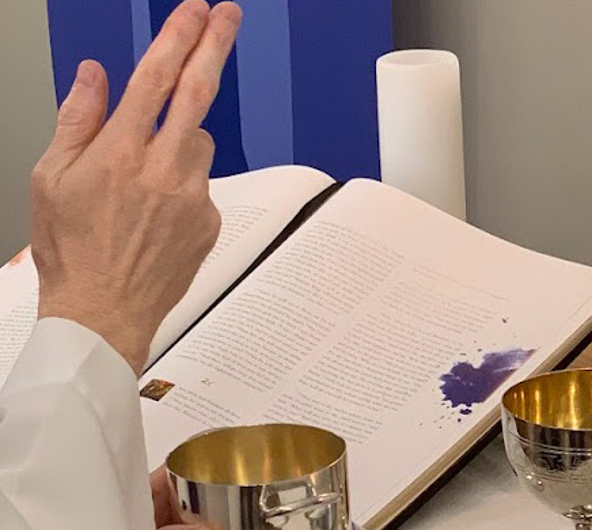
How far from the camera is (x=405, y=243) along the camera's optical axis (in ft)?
3.91

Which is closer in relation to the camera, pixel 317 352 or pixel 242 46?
pixel 317 352

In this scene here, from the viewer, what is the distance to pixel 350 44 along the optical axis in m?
2.14

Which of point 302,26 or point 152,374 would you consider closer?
point 152,374

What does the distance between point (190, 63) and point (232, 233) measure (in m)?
0.36

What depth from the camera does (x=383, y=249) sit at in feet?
3.90

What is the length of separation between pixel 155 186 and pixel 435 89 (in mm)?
393

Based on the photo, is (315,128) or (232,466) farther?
(315,128)

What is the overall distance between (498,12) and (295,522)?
1.47 m

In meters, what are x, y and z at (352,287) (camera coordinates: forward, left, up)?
(1.16, -0.04, -0.02)

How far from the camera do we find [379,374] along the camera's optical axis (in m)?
1.10

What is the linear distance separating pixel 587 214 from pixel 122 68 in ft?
2.49

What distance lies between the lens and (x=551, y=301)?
1125 mm

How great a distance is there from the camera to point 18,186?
304 centimetres

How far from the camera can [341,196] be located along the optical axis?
4.08ft

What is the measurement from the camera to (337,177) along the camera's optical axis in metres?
2.16

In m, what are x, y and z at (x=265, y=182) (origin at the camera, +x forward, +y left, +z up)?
(1.32, 0.03, 0.07)

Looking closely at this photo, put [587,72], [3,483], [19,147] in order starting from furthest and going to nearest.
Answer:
[19,147]
[587,72]
[3,483]

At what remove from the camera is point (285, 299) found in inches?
45.8

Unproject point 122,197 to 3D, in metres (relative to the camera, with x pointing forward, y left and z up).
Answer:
(0.88, 0.10, 0.04)

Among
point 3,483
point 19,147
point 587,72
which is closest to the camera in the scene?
point 3,483

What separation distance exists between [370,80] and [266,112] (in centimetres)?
16

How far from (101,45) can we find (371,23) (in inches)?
19.6
